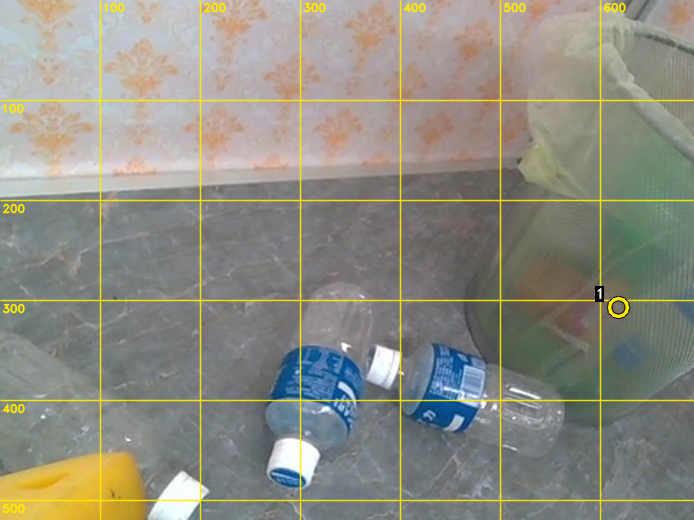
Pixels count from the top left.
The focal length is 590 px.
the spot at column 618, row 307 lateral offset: 149 mm right
